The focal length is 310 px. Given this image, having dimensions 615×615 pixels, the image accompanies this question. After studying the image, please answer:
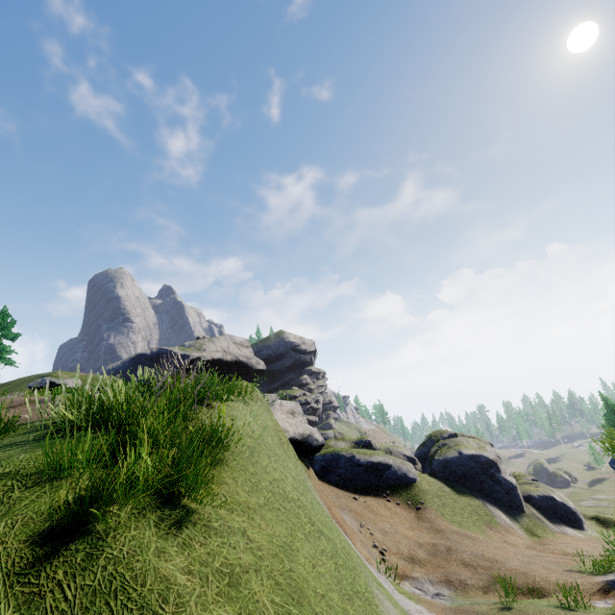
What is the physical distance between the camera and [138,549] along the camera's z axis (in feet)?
9.57

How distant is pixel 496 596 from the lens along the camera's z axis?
10469 mm

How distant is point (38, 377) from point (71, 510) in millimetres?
46839

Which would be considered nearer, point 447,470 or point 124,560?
point 124,560

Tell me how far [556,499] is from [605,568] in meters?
14.7

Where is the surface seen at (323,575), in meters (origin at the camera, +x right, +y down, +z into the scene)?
(0.23, 3.85, 4.42)

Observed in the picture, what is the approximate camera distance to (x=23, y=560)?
8.25 ft

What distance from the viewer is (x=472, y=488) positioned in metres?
21.1

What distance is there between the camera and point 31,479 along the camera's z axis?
129 inches

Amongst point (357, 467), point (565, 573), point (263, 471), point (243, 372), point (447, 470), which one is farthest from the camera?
point (243, 372)

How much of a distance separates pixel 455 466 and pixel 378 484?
619cm

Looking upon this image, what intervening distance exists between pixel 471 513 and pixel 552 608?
471 inches

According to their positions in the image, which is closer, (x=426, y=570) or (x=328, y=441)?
(x=426, y=570)

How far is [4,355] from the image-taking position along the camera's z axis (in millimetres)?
36844

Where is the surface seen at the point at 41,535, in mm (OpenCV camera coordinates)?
(-2358, 2025, 2729)

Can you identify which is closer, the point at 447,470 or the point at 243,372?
the point at 447,470

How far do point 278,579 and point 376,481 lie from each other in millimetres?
18380

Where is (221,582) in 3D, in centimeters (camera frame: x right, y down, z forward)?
(-85, 273, 305)

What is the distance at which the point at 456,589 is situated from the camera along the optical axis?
441 inches

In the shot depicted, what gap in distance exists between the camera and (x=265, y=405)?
11.8m

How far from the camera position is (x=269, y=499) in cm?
518

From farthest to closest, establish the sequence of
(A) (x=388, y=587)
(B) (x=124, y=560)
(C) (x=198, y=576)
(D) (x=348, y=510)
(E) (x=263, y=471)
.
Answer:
(D) (x=348, y=510)
(A) (x=388, y=587)
(E) (x=263, y=471)
(C) (x=198, y=576)
(B) (x=124, y=560)

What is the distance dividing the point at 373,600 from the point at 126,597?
468cm
